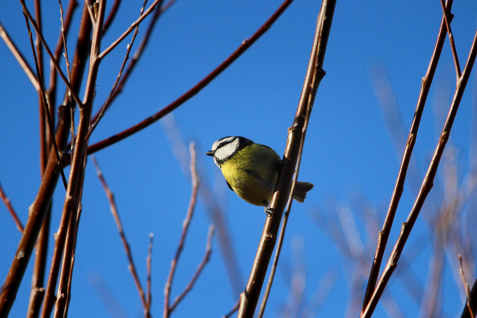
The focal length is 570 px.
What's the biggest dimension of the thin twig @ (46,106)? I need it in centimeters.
15.0 centimetres

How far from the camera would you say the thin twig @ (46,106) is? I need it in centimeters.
47.5 centimetres

